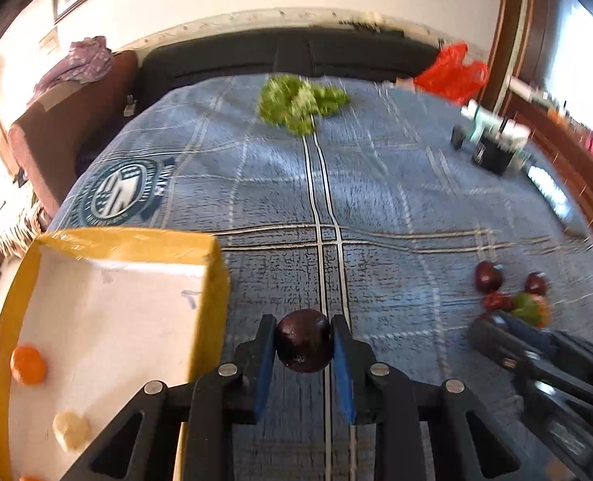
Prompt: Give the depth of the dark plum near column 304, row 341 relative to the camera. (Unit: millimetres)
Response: 106

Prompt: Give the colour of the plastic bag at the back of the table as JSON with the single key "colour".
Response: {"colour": "red"}

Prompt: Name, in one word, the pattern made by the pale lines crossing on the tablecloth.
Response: plaid

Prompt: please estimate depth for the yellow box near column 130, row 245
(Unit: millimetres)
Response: 158

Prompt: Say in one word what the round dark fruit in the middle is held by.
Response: gripper

